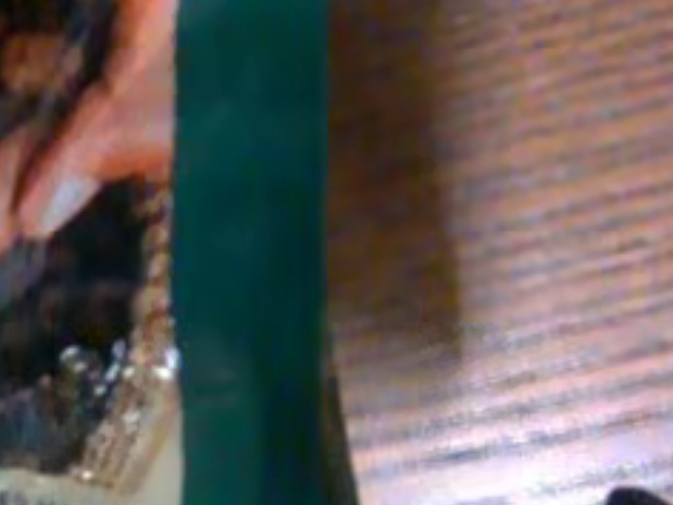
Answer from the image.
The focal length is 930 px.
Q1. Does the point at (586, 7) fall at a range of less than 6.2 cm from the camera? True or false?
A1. false

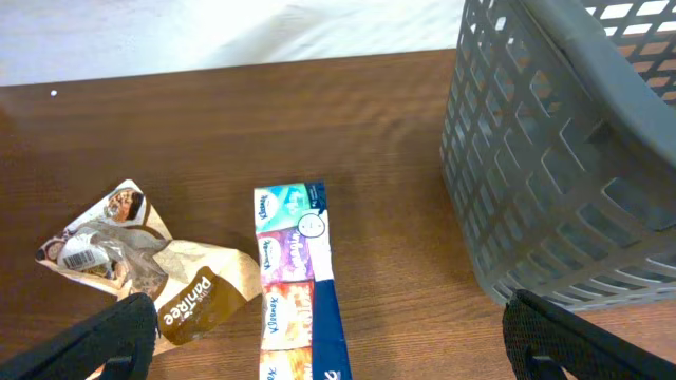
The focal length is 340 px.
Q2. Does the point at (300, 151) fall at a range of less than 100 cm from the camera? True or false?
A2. true

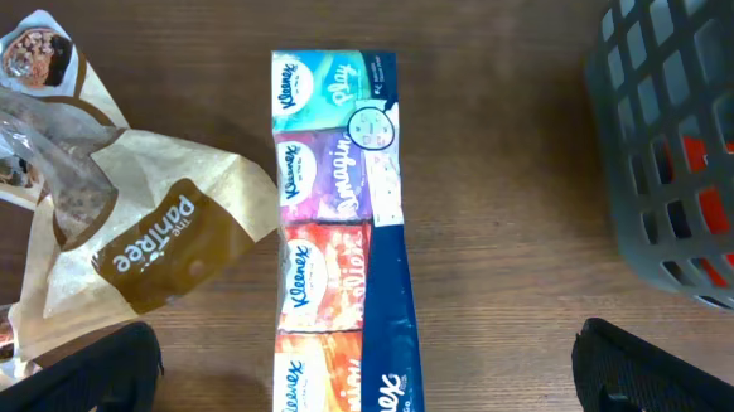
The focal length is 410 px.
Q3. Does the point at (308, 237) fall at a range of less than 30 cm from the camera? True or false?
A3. true

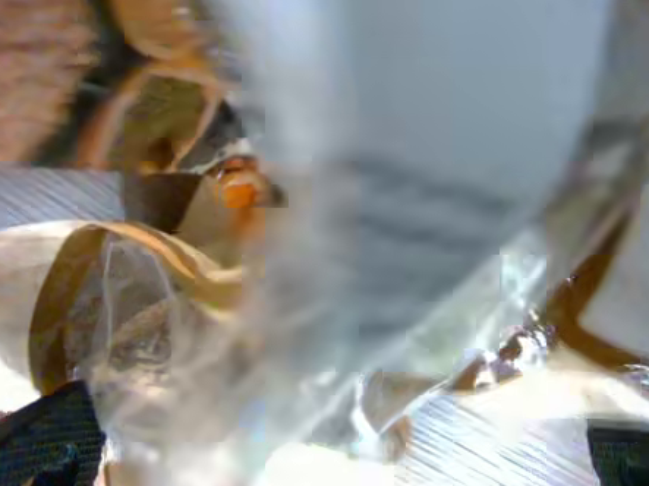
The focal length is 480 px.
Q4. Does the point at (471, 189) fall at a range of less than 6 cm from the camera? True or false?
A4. false

